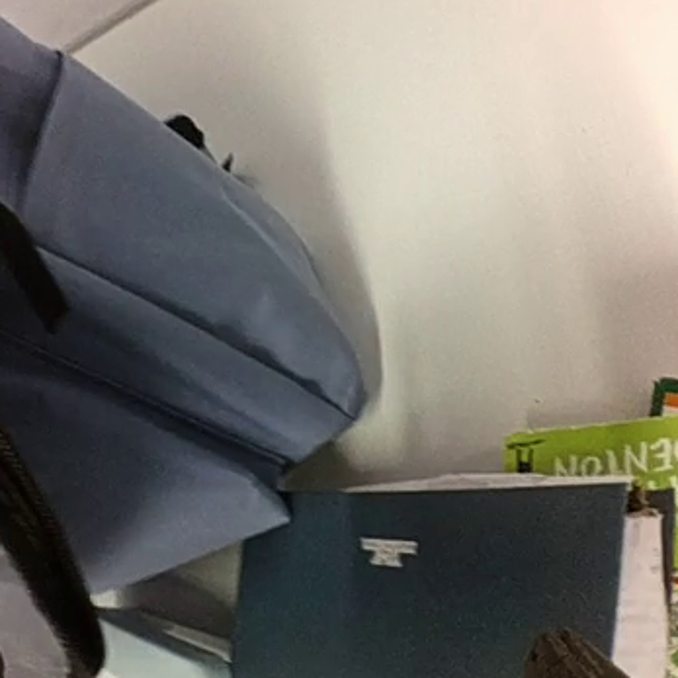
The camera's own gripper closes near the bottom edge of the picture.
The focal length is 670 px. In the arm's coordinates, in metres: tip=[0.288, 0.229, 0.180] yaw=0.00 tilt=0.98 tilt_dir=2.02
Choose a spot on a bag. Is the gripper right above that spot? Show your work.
Bag: pixel (40, 370)
Going straight down, the gripper lands at: (477, 628)
Offset right in the image: about -0.102 m
Offset up in the image: about 0.075 m
Image right, in the arm's axes = (cos(yaw), sin(yaw)) = (cos(0.00), sin(0.00)) = (1.000, 0.000)
Image up, in the arm's axes = (-sin(yaw), cos(yaw)) = (0.000, 1.000)
Move = offset right * image right + offset up * image up = -0.102 * (1.000, 0.000) + 0.075 * (0.000, 1.000) = (-0.102, 0.075) m
Goal = tip + move = (0.288, 0.229) + (-0.102, 0.075) = (0.186, 0.304) m
Length of the move = sqrt((-0.102)^2 + 0.075^2) = 0.127 m
Lined up (within 0.02 m)? 0.127 >= 0.02, so no
